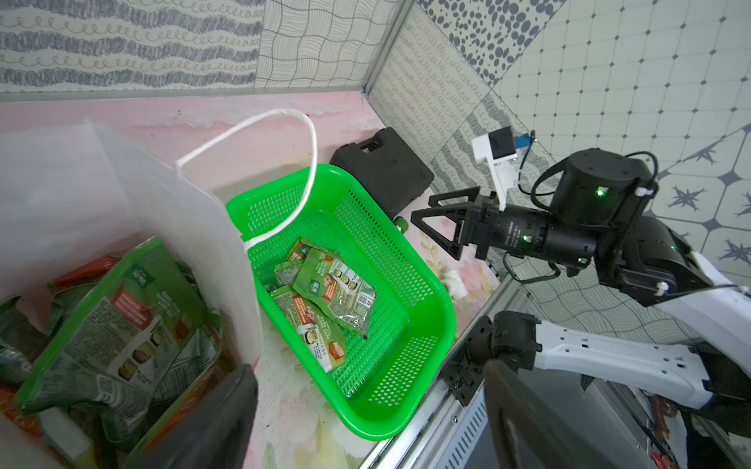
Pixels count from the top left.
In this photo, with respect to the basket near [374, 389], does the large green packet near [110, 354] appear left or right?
left
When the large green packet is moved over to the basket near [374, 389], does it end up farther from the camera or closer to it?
farther
